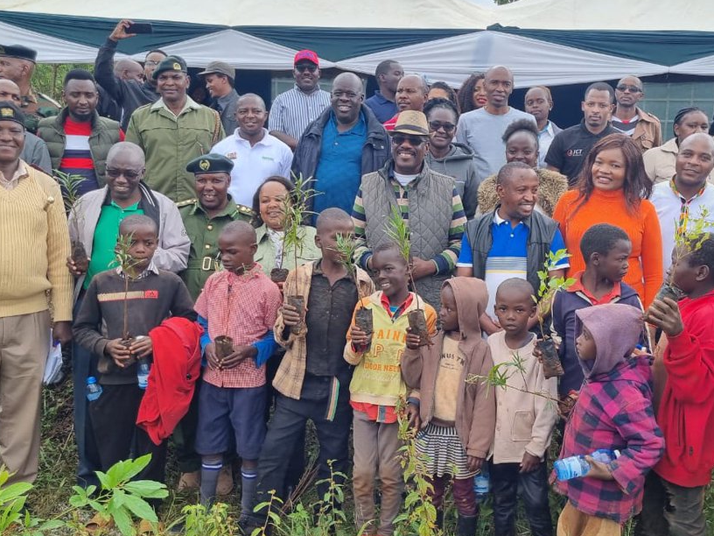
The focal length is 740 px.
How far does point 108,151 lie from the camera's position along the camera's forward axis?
17.1 feet

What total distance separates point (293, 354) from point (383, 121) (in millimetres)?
2663

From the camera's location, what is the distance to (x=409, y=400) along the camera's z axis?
3.74m

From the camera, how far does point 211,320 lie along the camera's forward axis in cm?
411

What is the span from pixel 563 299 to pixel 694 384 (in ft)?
2.31

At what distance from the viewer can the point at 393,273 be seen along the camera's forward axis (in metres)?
3.72

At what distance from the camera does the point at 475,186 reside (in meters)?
4.95

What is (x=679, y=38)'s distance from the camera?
850cm

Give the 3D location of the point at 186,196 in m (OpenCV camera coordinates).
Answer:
(-1.19, -0.50, 5.25)

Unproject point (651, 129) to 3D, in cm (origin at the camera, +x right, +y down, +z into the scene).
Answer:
(255, -120, 631)

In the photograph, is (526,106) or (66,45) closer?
(526,106)

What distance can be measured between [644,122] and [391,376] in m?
3.85

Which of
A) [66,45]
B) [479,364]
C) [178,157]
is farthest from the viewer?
[66,45]

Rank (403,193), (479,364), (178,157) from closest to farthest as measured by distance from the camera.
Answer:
(479,364) → (403,193) → (178,157)

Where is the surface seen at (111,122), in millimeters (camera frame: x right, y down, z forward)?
(-1769, -1053, 5434)

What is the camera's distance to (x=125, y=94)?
6.63 m

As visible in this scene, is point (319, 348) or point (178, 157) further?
point (178, 157)

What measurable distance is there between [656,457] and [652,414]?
18 centimetres

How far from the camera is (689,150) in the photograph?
4199 millimetres

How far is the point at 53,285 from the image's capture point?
4220 millimetres

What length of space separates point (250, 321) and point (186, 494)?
124cm

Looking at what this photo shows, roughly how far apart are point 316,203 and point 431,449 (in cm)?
212

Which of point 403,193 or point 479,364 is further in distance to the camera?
point 403,193
